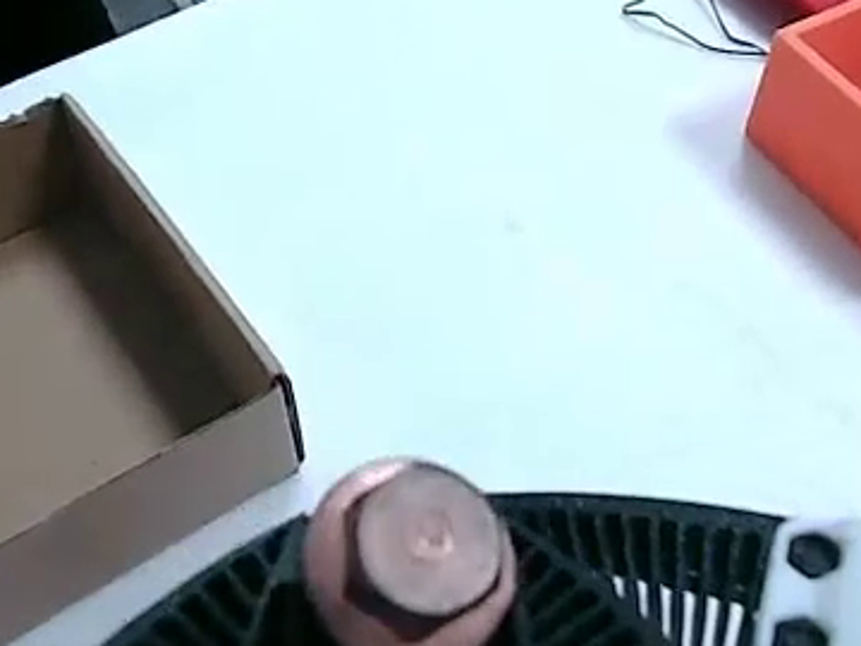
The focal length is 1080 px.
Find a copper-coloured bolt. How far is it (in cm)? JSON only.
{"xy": [407, 546], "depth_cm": 10.9}
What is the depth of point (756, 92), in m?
0.415
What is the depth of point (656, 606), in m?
0.132
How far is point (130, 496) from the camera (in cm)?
30.7
